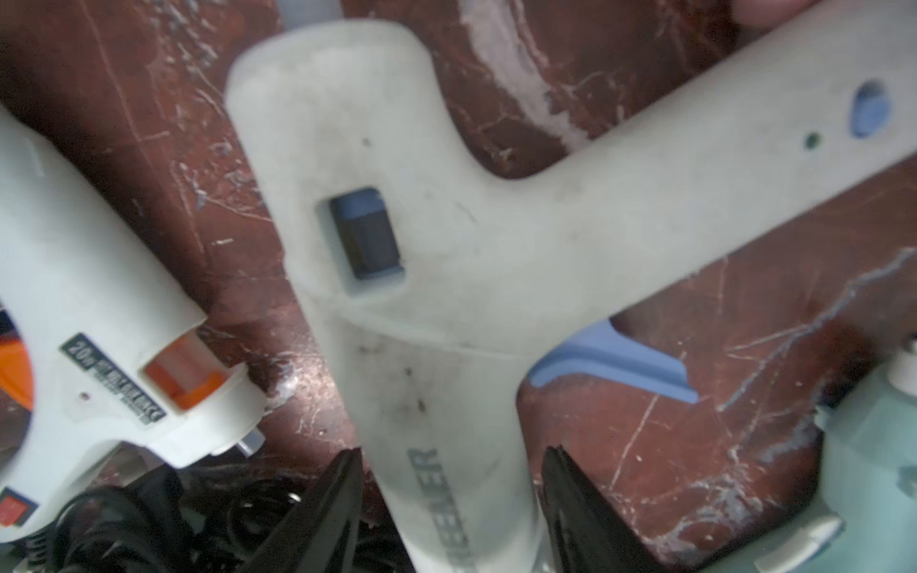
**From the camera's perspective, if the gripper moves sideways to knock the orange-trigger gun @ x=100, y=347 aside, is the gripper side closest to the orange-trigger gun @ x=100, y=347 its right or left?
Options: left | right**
left

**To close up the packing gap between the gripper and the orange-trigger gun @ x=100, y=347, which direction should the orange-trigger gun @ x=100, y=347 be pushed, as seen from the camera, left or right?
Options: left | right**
right

